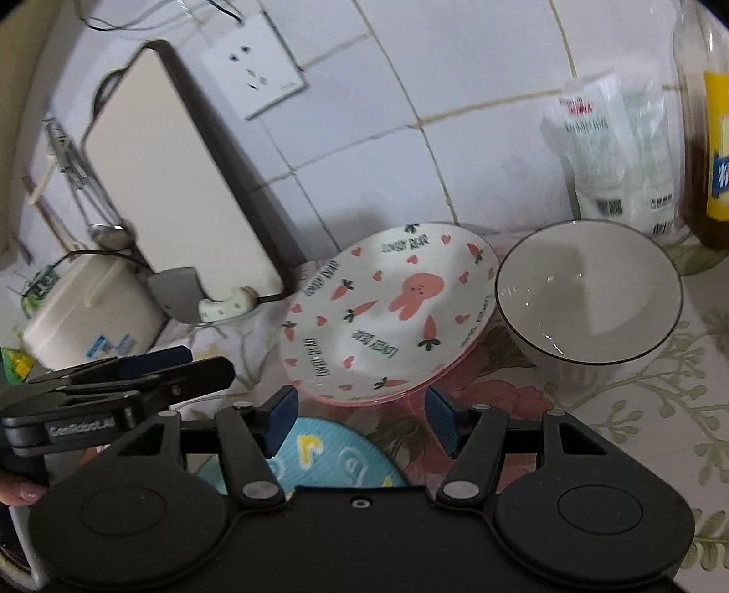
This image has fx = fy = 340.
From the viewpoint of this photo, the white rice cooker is 42.5 cm away.
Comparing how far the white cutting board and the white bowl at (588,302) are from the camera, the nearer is the white bowl.
